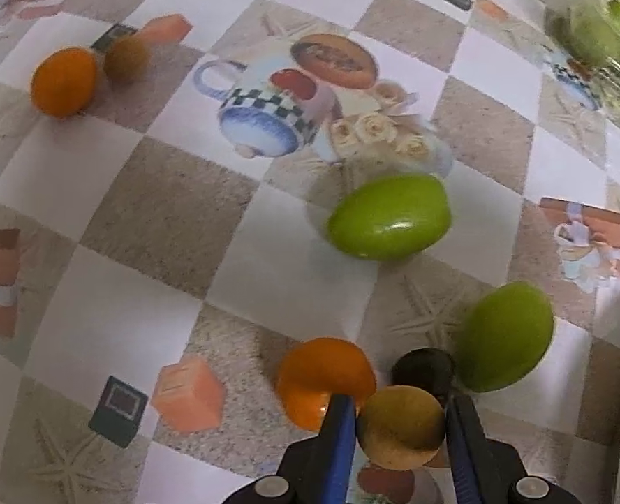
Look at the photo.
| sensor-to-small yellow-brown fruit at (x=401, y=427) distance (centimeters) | 10.8 |
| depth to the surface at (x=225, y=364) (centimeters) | 17.2 |
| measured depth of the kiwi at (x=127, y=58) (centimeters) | 19.4 |
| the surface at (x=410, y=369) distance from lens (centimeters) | 16.6 |
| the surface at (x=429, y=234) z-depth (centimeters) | 17.7 |
